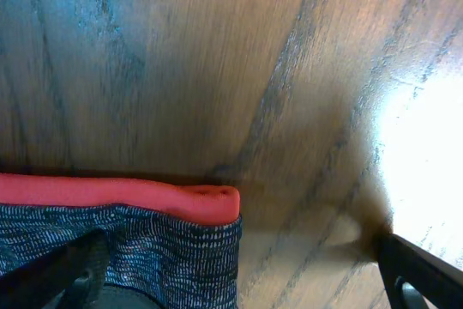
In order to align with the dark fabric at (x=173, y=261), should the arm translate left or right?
Left!
